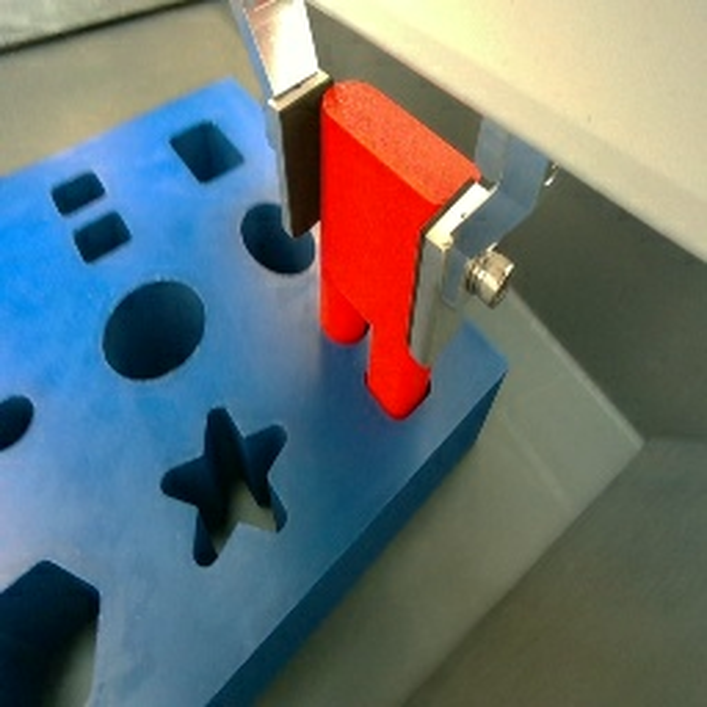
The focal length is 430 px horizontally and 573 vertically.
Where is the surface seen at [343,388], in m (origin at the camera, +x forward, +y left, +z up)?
(0.173, 0.001, -0.010)

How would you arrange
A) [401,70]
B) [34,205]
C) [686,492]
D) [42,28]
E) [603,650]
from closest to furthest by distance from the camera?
[603,650] → [686,492] → [34,205] → [401,70] → [42,28]

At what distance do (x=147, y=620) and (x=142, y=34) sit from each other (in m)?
0.42

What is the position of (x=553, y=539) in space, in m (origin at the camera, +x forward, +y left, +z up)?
(0.199, -0.097, -0.065)

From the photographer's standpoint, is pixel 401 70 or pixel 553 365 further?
pixel 401 70

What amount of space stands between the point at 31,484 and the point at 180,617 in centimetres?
6.7

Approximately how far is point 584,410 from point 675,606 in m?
0.10

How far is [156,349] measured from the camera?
215 millimetres

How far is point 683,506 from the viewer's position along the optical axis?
17.4 cm

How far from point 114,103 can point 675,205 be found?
40.0cm

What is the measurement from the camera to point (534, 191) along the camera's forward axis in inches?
3.51

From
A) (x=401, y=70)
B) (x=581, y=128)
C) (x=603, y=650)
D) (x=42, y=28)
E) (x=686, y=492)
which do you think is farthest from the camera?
(x=42, y=28)

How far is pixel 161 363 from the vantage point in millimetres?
220

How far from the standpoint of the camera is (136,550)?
139mm

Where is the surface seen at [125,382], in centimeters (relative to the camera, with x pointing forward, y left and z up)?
(17.0, 8.7, -0.9)

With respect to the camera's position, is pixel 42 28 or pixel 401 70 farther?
pixel 42 28

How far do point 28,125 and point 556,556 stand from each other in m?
0.42

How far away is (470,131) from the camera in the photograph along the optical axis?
27.7 cm

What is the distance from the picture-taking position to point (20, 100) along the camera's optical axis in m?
0.35

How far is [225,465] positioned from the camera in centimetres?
19.1

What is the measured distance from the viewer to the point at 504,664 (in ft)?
0.51

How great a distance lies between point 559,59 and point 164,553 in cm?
14.4

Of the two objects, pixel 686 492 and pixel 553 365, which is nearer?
pixel 686 492
